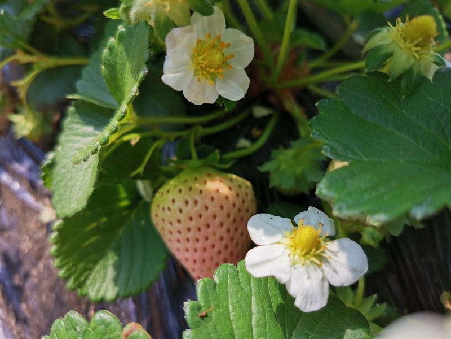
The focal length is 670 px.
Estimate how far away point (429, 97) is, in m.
0.185
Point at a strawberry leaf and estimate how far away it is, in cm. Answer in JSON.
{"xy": [120, 78], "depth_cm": 19.6}
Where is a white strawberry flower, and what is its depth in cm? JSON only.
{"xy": [303, 256], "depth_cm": 17.6}
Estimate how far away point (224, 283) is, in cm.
18.1
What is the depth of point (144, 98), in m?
0.259
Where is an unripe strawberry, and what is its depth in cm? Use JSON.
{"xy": [204, 218], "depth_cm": 20.9}
